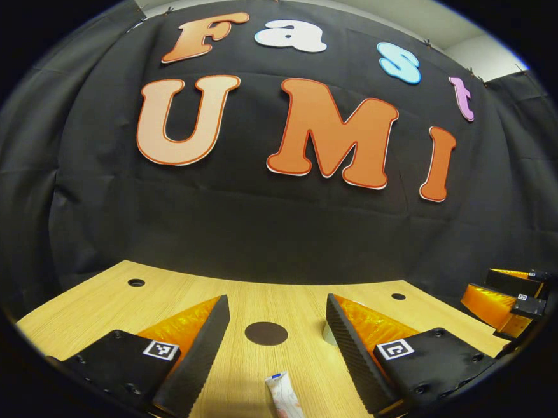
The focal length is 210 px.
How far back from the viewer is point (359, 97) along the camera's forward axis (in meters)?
0.50

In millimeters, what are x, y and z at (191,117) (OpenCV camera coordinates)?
(-240, -289, 472)

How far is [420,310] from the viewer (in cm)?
40.0

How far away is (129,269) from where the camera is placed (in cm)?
43.9

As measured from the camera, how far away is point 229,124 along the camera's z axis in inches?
19.15

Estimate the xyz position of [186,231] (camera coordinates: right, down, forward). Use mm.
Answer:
(-256, 71, 521)

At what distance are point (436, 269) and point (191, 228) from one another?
2.643 ft

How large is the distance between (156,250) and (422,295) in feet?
2.83

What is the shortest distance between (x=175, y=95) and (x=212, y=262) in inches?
22.54

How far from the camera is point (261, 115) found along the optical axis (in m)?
0.49

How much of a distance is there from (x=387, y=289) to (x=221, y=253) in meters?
0.54

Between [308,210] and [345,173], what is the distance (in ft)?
0.51

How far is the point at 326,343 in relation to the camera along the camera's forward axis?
0.29m

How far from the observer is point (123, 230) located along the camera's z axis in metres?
0.50

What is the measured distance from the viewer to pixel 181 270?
0.53 metres

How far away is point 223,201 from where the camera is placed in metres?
0.53

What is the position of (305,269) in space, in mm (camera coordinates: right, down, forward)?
(76, 199, 560)

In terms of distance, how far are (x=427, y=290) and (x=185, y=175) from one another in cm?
90.4
